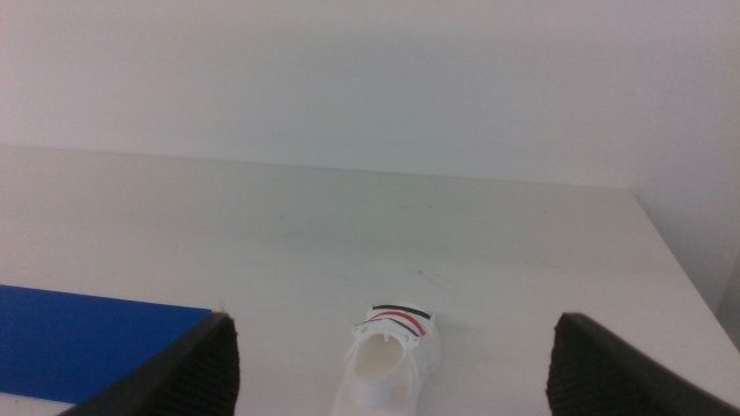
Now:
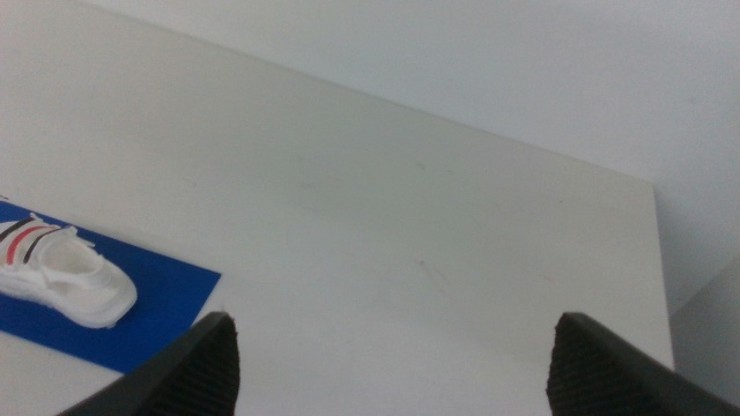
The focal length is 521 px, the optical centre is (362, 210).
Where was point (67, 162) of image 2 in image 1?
[48, 249]
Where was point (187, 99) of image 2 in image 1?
[169, 193]
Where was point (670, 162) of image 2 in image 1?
[640, 169]
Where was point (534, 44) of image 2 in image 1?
[480, 84]
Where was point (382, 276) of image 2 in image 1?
[380, 288]
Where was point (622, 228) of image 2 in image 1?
[614, 223]
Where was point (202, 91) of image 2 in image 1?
[183, 186]
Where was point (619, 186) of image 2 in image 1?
[599, 196]
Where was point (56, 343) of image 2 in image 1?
[25, 384]
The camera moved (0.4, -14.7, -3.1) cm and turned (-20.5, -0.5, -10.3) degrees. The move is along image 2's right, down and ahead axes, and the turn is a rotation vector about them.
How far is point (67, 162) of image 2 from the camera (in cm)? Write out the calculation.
Match in image 1: (48, 249)
Lens distortion: small
Corrected for the turn = (48, 249) rotated by (20.5, 0.5, 10.3) degrees = (51, -1)
Shift in y = -1 - 162 = -163 px
Pixels from centre = -1 - 210 = -211 px
Depth = (focal length · move down - pixels from centre · move ahead) / shift = (521 · (-14.7) - (-211) · (-3.1)) / (-163) = (-7658.7 - 654.1) / (-163) = -8312.8 / (-163) = 51.0 cm
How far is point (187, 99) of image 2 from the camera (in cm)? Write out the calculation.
Match in image 1: (169, 193)
Lens distortion: small
Corrected for the turn = (169, 193) rotated by (20.5, 0.5, 10.3) degrees = (181, -42)
Shift in y = -42 - 99 = -141 px
Pixels from centre = -42 - 210 = -252 px
Depth = (focal length · move down - pixels from centre · move ahead) / shift = (521 · (-14.7) - (-252) · (-3.1)) / (-141) = (-7658.7 - 781.2) / (-141) = -8439.9 / (-141) = 59.9 cm
